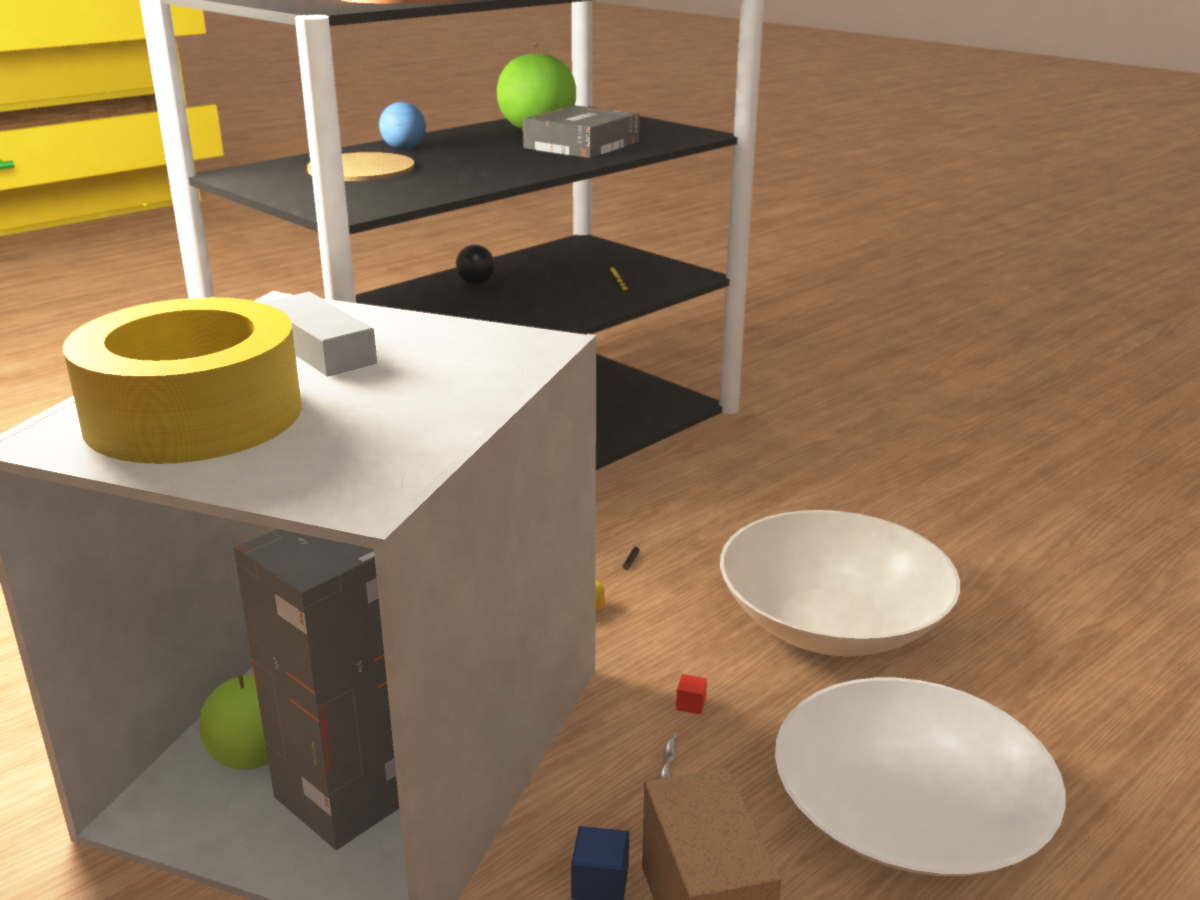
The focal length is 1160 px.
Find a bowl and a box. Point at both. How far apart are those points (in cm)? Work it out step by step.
Bowl: pixel (839, 581), depth ≈ 96.6 cm
Box: pixel (581, 131), depth ≈ 105.1 cm
Difference across the image ≈ 45.4 cm
Depth difference = 105.1 - 96.6 = 8.5 cm
Total distance = sqrt(difference across the image^2 + depth difference^2) = sqrt(45.4^2 + 8.5^2) = 46.2 cm
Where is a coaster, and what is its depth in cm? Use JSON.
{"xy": [373, 166], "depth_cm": 100.9}
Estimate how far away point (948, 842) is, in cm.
70.9
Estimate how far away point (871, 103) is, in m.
2.971
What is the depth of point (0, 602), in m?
0.944
